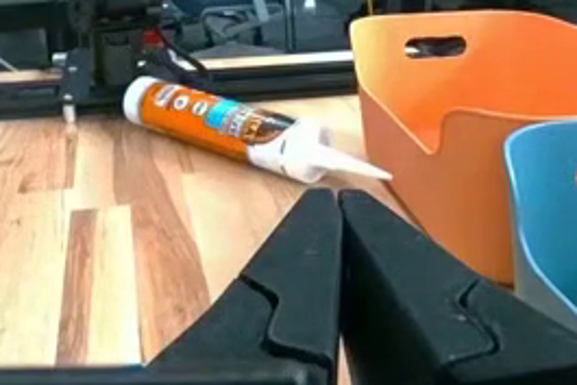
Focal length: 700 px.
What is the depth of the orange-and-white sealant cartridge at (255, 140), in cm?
60.9
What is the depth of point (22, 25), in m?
1.09
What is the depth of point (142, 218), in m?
0.53
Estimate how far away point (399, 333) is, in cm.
6.9
